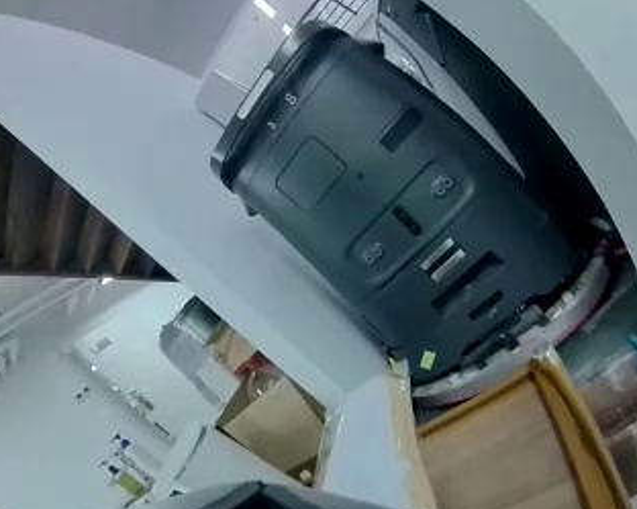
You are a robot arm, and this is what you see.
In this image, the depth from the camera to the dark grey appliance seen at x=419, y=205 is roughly 746 millimeters.
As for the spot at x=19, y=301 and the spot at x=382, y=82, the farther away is the spot at x=19, y=301.
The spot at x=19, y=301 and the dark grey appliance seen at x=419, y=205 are 2976 millimeters apart.
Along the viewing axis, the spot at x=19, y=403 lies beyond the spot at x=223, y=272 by 885 millimeters.
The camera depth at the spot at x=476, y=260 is 743 millimeters.
